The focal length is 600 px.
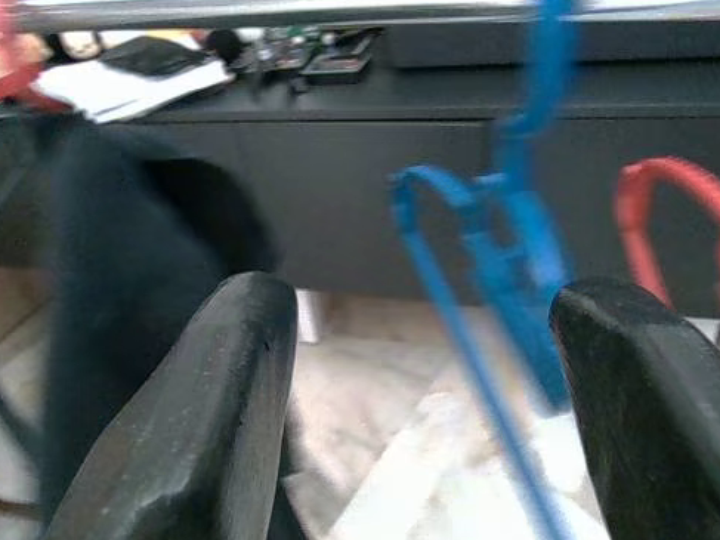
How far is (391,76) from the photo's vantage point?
87.6 cm

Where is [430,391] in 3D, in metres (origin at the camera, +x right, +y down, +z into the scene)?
(0.132, 0.222, 1.085)

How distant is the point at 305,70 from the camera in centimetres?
91.0

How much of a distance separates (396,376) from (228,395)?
3.529 feet

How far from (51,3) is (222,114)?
2.234ft

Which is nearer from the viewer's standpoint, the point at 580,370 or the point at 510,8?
the point at 580,370

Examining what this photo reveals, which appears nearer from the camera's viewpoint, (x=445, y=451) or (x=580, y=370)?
(x=580, y=370)

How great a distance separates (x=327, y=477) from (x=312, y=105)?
581mm

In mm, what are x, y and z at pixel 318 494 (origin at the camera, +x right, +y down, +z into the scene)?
(-64, 355, 944)

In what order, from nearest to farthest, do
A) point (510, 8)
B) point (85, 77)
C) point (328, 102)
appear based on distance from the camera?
point (510, 8)
point (328, 102)
point (85, 77)

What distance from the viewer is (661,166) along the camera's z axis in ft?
0.70

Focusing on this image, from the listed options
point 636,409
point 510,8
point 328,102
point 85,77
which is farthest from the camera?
point 85,77

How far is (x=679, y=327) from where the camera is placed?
72mm

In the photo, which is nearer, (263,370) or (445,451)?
(263,370)

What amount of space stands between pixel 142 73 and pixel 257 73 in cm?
17.7

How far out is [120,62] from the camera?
976mm

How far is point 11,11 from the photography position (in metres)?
0.23

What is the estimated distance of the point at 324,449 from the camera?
1011 mm

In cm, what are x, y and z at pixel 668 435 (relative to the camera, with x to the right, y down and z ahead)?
(3.3, 1.8, 6.3)

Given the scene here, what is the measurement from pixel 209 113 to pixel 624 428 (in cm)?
88.9

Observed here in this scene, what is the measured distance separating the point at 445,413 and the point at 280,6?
94.1 centimetres

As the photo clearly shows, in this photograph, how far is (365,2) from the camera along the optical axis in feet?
0.54

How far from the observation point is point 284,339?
0.292 feet
